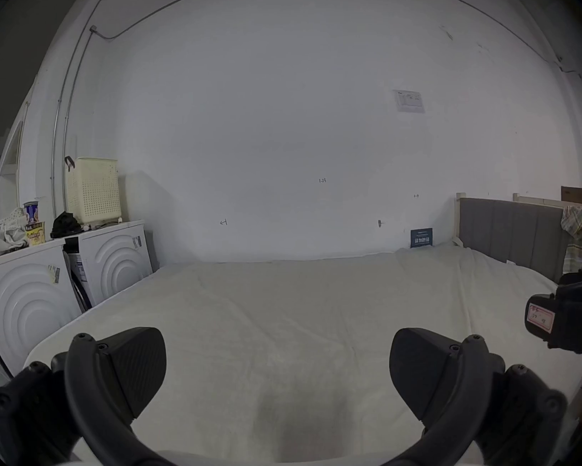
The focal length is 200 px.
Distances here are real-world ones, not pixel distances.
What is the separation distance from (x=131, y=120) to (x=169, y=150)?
23.20 inches

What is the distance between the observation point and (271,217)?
1.243 m

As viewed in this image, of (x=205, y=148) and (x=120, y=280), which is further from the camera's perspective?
(x=205, y=148)

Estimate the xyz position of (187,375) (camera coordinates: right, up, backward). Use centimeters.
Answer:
(-23.5, -33.8, -35.9)

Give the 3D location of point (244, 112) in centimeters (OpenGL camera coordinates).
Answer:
(-28.8, 77.6, -114.0)

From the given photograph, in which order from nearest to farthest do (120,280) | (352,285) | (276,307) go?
(276,307), (352,285), (120,280)

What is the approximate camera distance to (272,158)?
1184mm

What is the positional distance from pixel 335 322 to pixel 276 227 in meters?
0.784

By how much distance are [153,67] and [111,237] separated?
58.43 inches

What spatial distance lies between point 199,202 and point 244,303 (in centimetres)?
85.2

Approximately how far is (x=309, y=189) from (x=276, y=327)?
0.850 meters

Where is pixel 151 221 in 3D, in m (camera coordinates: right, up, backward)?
(-1.067, 0.085, -1.324)

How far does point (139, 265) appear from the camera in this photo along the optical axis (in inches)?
43.55

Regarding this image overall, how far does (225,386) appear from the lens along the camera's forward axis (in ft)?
1.122

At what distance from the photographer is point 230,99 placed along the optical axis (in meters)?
1.126

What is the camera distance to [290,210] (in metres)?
1.227

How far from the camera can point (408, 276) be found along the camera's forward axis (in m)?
0.785

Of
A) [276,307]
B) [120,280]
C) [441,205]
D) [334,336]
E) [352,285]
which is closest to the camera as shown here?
[334,336]

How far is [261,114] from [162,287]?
115.1 centimetres

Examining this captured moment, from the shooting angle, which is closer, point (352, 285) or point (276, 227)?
point (352, 285)

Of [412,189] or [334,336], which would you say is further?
[412,189]

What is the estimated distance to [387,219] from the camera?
1.193 metres

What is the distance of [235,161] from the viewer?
120.3cm
